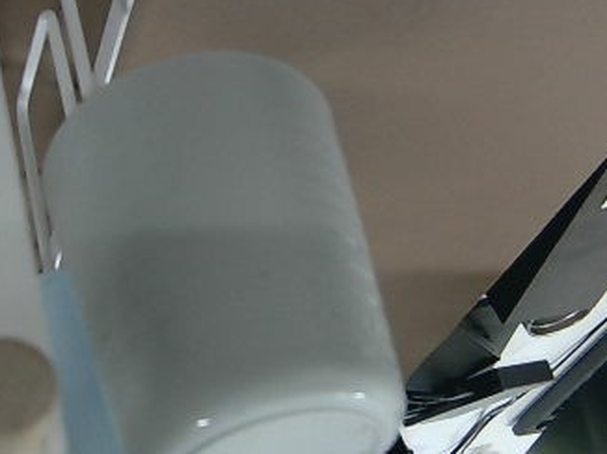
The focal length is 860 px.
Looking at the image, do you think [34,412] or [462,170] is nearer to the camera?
[34,412]

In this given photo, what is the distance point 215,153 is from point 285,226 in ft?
0.07

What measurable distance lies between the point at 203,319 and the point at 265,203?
2.7 cm

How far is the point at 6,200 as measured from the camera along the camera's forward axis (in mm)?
130

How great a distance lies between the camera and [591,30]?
1.159 ft

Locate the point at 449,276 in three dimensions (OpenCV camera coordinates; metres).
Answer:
(0.079, 0.027, 0.478)

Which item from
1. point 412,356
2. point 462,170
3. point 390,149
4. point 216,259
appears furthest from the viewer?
point 412,356

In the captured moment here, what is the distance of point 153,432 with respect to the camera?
0.16 metres

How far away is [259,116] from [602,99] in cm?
26.0

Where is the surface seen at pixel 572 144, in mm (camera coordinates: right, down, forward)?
(125, -39, 414)

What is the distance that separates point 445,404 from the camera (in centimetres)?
77.8

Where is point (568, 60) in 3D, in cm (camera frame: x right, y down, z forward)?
(10.9, -6.9, 36.4)

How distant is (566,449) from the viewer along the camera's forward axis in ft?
2.04

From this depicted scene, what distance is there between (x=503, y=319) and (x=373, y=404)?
1.602 feet

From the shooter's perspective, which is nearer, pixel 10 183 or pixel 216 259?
pixel 10 183

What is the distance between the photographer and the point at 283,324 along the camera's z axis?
0.16 meters

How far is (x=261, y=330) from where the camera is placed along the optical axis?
15.7 centimetres

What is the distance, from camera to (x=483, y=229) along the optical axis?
1.475 feet

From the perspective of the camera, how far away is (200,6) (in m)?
0.28

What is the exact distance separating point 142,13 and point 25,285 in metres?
0.17

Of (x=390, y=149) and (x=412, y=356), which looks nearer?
(x=390, y=149)

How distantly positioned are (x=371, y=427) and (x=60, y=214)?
8.0cm

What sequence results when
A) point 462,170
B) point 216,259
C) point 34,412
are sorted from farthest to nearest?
point 462,170, point 216,259, point 34,412
